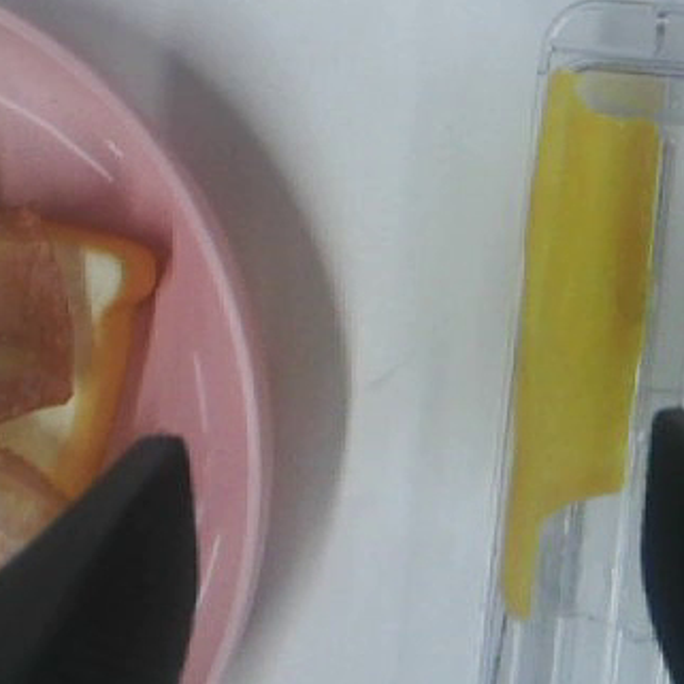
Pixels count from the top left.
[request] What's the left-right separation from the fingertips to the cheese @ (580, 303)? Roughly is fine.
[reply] 4 centimeters right
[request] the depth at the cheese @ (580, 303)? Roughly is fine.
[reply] 22 centimeters
